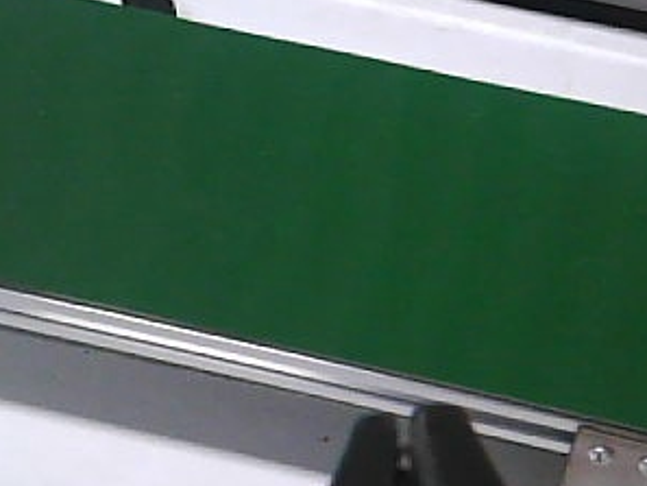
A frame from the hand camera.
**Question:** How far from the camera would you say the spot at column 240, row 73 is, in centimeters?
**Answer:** 42.8 cm

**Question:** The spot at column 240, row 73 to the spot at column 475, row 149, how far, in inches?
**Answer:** 3.9 in

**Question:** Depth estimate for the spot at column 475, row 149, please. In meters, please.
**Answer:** 0.404 m

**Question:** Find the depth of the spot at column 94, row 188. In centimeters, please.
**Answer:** 38.6 cm

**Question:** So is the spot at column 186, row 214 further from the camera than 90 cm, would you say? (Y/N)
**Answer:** N

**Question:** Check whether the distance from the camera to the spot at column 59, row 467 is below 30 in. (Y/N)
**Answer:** Y

